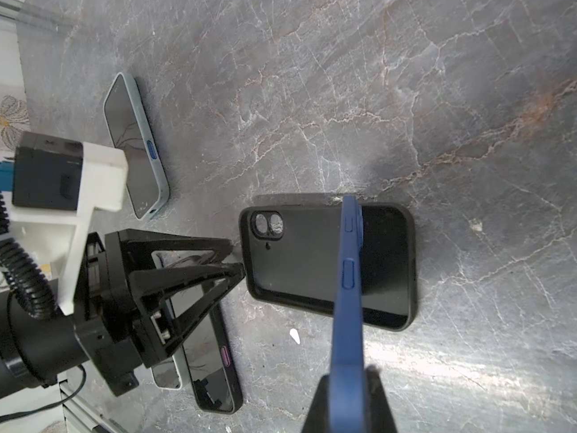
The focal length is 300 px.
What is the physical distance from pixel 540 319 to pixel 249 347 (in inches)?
9.39

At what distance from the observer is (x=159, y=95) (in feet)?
1.178

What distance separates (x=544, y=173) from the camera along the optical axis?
12.2 centimetres

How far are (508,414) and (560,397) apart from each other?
28 millimetres

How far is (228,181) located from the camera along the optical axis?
0.954 feet

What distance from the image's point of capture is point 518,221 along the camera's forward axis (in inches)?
5.15

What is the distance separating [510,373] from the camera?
139 millimetres

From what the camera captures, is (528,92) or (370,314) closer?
(528,92)

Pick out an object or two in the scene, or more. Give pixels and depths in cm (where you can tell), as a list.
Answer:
- black case (298, 261): 23.8 cm
- blue phone (349, 289)

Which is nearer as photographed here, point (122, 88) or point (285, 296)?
point (285, 296)

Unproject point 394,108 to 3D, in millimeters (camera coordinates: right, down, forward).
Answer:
(64, -60, 172)

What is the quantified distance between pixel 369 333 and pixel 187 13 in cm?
31.2

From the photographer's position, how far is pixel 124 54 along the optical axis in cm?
40.5

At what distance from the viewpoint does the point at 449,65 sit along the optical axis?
14.9 cm

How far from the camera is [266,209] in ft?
0.840

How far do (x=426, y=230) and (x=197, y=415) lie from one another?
1.133ft

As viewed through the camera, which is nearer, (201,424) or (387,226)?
(387,226)

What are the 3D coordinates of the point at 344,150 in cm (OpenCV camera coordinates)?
(3.9, -4.1, 20.0)
